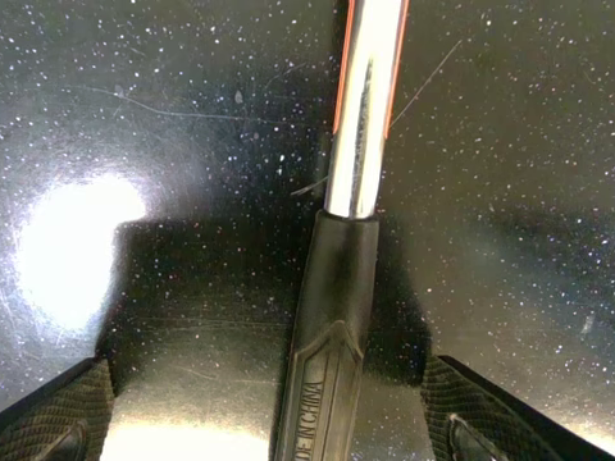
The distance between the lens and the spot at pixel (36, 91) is 7.7 cm.
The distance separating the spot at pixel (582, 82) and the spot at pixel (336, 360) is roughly 7.4 cm.
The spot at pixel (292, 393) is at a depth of 9.0 cm.
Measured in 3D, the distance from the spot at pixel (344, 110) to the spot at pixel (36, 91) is 6.0 cm.
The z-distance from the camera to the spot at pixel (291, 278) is 9.1 cm.
